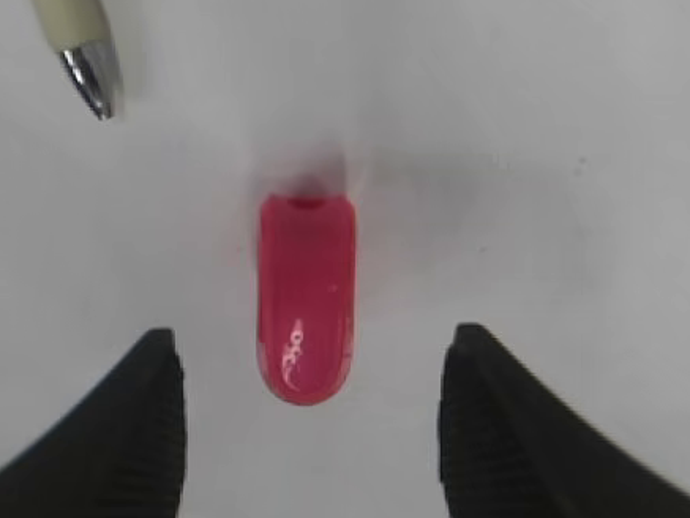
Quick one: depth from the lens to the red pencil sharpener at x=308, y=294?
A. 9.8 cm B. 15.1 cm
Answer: B. 15.1 cm
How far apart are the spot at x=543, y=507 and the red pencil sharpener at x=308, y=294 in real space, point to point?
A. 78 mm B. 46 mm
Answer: A. 78 mm
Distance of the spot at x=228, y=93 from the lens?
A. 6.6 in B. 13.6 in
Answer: A. 6.6 in
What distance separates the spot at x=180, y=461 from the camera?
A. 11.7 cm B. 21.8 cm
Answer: A. 11.7 cm
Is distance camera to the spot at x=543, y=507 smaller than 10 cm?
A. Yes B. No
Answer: A. Yes
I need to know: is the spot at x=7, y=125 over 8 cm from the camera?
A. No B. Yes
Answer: B. Yes
